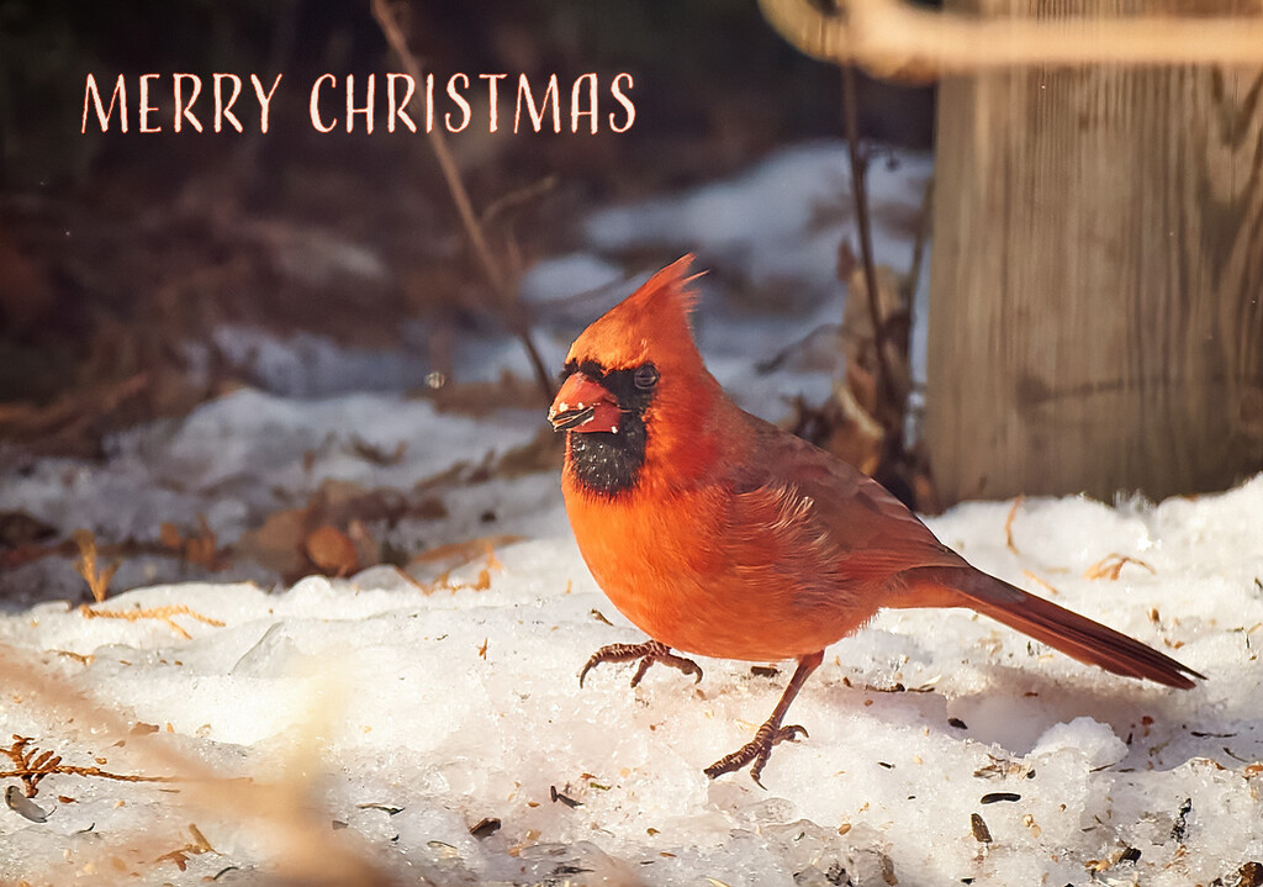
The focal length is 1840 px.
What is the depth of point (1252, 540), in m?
0.65
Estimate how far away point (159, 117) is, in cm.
70.6
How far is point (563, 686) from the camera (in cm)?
57.0
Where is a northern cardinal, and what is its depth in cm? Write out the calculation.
Position in the image: (750, 523)
Edges: (554, 407), (1190, 685)
Apparent size = sqrt((1190 - 554)^2 + (685 - 407)^2) = 694 px
Actual size ≈ 20.0 cm
Depth = focal length * actual size / apparent size = 1840 * 20.0 / 694 = 53.0 cm
